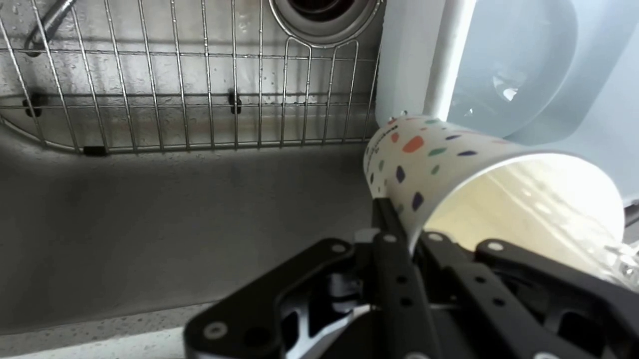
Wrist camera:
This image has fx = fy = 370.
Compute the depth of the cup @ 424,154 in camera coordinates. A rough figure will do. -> Around 157 mm.
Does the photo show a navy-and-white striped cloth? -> No.
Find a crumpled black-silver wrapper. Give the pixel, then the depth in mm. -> I can't answer that: there isn't a crumpled black-silver wrapper in the photo.
